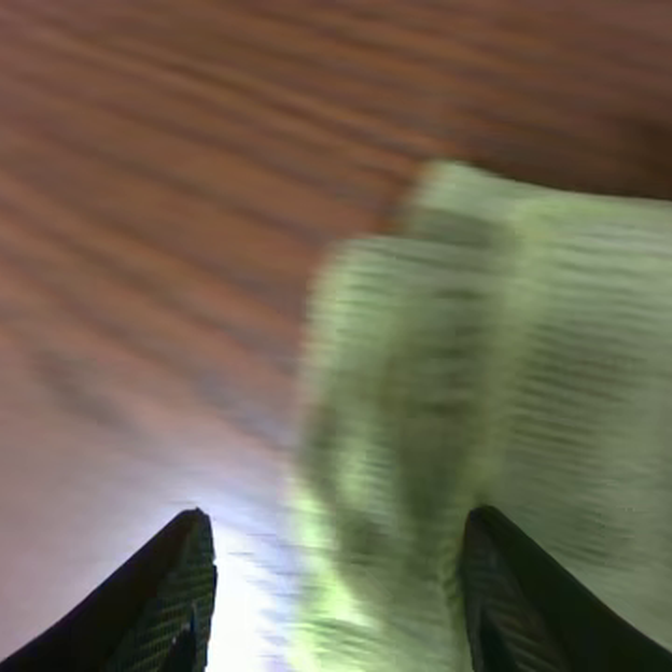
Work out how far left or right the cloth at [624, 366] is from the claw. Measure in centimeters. Estimate: 6.1cm to the right.
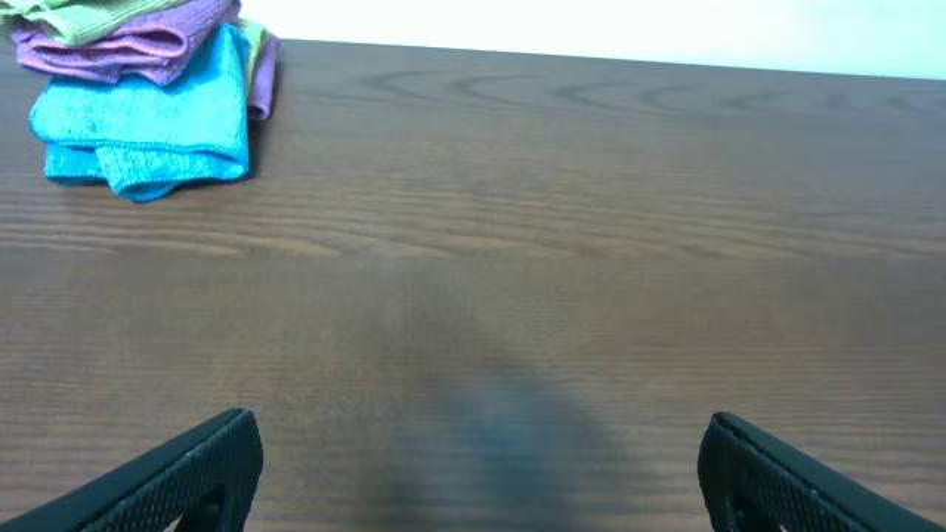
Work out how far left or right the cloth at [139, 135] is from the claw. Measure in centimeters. Estimate: 22.7cm to the left.
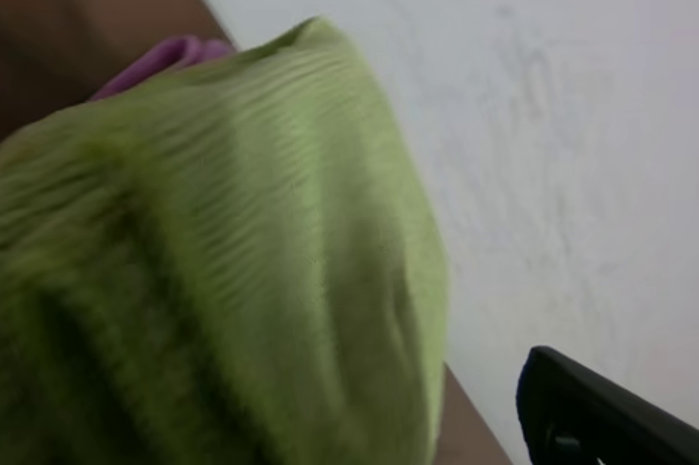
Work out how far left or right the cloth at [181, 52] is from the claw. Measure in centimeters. Estimate: 5.5cm to the left.
